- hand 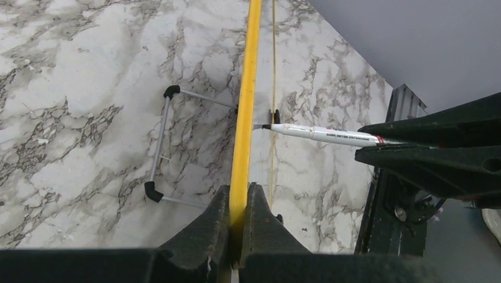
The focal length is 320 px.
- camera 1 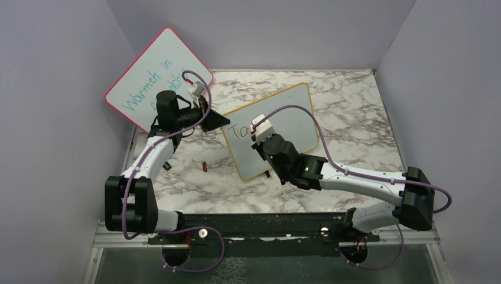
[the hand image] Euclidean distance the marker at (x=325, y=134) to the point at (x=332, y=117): 16 in
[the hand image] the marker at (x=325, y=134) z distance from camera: 9 in
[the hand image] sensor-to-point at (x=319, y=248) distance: 17 in
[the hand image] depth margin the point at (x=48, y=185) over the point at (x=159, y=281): 10 in
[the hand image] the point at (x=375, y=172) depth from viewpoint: 23 in
